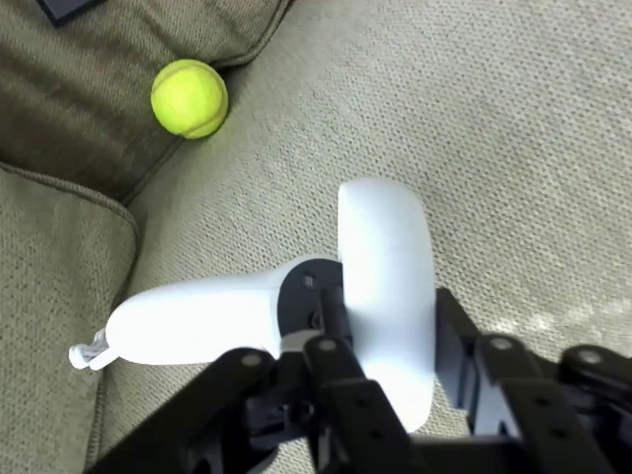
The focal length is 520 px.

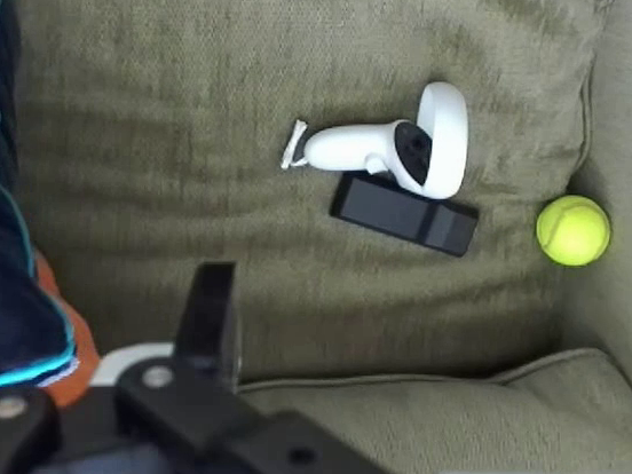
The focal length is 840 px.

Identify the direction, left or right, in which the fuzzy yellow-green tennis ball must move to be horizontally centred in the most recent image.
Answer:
Left
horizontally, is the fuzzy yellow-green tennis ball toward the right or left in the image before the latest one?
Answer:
Left
